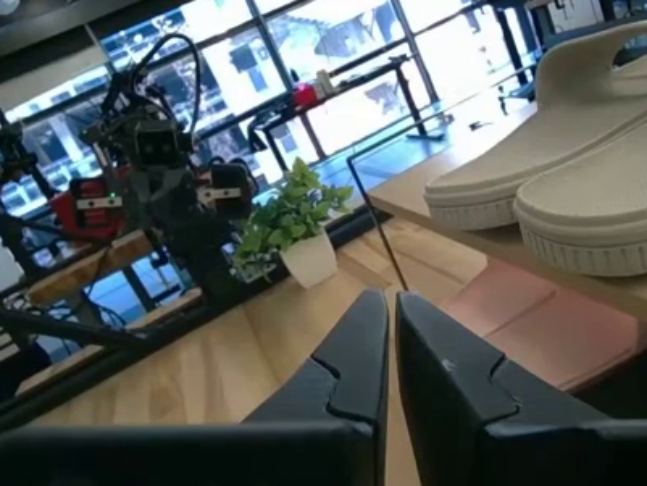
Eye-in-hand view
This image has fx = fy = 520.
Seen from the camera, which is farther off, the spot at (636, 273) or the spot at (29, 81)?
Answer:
the spot at (29, 81)
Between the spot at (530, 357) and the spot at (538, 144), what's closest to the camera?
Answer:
the spot at (538, 144)
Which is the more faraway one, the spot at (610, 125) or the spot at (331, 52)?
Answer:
the spot at (331, 52)
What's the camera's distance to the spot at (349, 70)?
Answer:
about 3595 mm
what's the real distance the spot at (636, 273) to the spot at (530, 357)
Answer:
about 189 mm
